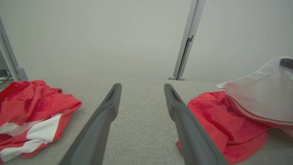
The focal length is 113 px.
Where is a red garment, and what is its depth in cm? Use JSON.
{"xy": [219, 123], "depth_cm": 19.8}
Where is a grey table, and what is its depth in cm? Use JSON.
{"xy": [142, 119], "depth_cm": 24.0}
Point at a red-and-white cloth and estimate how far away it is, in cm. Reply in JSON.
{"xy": [34, 114], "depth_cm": 18.1}
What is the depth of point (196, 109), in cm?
23.6
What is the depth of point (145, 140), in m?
0.20
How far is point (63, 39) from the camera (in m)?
0.60
